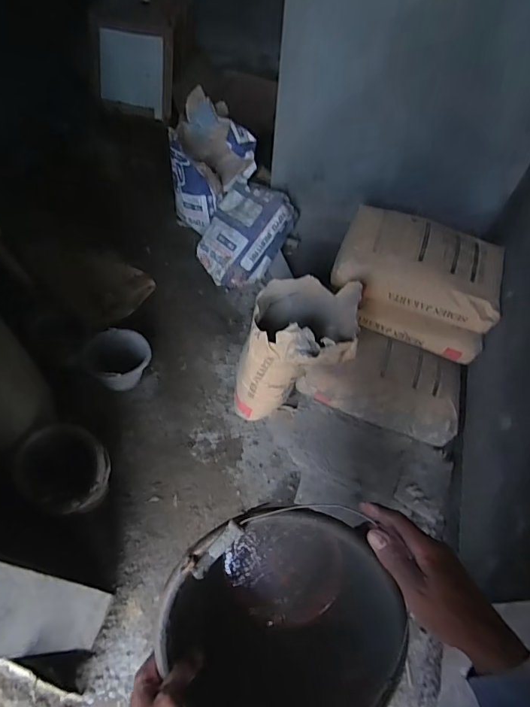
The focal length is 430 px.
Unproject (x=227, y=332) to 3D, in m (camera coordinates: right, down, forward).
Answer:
(-0.178, -0.092, 2.025)

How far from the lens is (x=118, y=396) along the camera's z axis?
1.761 m

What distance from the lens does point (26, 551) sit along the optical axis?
3.758ft

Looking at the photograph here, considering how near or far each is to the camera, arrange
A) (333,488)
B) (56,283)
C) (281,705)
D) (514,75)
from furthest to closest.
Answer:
(56,283), (514,75), (333,488), (281,705)

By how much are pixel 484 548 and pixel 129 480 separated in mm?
1191

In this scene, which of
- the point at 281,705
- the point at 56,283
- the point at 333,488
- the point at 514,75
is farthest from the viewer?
the point at 56,283

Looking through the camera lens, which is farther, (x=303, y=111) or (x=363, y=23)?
(x=303, y=111)

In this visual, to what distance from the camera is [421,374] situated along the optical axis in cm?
168.7

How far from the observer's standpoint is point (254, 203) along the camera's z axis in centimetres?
221.1

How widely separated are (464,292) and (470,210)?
56.3 cm

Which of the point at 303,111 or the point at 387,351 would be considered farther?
the point at 303,111

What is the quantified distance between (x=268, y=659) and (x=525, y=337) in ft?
3.998

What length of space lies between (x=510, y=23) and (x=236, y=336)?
1.498 m

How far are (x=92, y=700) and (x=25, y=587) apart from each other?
2.498ft

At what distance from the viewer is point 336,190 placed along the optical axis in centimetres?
222.7

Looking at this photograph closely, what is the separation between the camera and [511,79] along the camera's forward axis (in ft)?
5.398

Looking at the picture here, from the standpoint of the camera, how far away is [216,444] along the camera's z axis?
1.711m

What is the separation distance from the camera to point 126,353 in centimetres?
172.2

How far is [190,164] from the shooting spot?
214.3 centimetres

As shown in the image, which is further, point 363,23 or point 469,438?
point 363,23

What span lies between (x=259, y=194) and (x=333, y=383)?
1.115 m

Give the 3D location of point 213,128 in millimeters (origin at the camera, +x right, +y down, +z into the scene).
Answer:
(-267, -1152, 2284)

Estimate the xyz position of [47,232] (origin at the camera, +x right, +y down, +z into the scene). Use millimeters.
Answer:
(-1044, -578, 2078)
